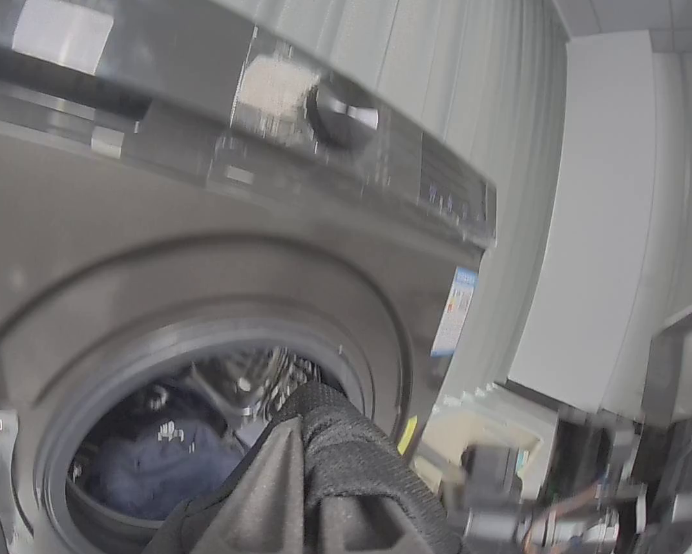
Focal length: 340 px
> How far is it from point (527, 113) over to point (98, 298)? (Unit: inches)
85.8
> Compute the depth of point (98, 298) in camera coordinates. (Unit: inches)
6.8
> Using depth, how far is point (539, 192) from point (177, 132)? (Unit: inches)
91.8
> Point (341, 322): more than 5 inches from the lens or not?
yes
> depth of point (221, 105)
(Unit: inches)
6.9
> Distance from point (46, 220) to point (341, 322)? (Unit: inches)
9.7
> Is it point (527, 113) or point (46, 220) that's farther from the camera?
point (527, 113)
